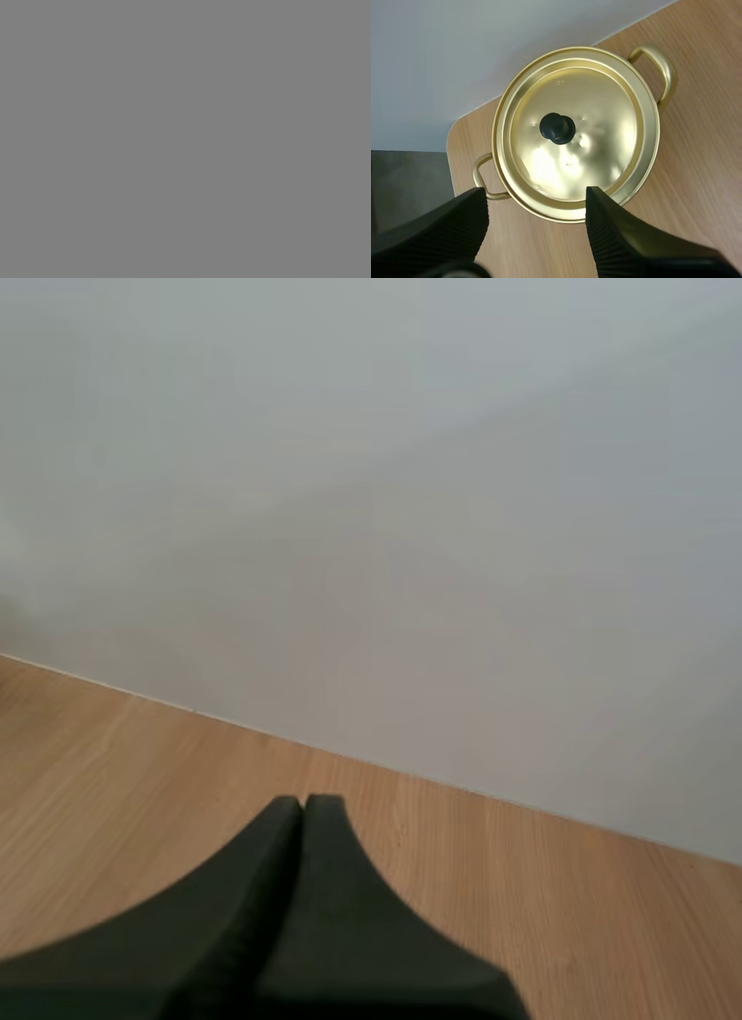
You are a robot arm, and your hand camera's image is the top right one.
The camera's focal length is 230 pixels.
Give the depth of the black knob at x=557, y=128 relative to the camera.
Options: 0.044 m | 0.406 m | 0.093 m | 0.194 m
0.194 m
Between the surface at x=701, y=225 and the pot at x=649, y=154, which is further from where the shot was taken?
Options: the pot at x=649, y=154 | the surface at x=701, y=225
the surface at x=701, y=225
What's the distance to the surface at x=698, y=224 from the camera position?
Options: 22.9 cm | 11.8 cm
22.9 cm
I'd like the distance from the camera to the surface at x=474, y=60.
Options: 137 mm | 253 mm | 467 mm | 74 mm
253 mm
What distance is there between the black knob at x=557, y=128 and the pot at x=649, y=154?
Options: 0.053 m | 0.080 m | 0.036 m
0.080 m
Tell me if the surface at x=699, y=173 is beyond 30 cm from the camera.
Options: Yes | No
No
